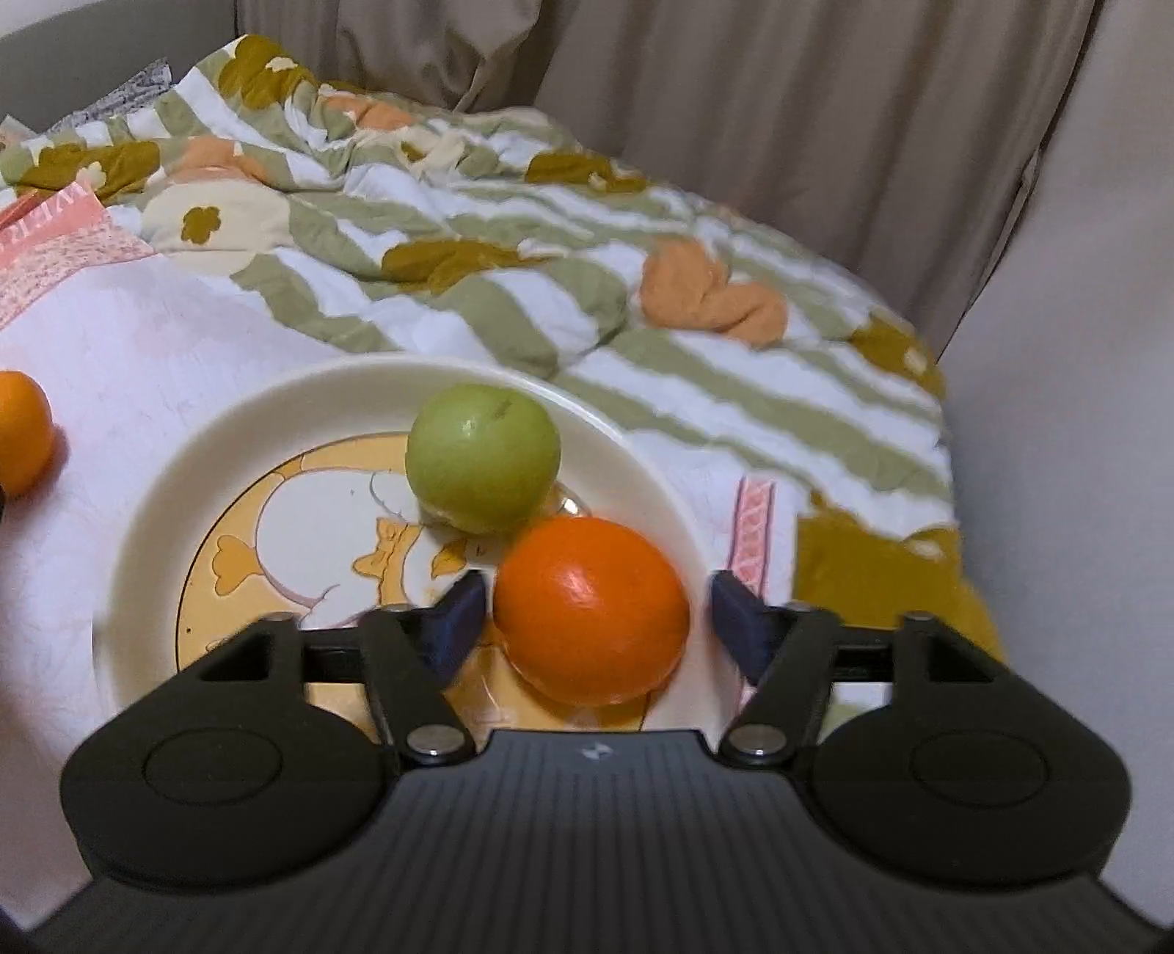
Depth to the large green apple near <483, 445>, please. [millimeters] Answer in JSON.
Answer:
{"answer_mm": 170}
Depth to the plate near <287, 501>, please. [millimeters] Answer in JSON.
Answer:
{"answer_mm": 181}
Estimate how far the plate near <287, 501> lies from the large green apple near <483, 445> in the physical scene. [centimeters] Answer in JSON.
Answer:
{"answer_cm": 8.3}
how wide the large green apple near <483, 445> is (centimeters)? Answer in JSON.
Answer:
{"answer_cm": 5.1}
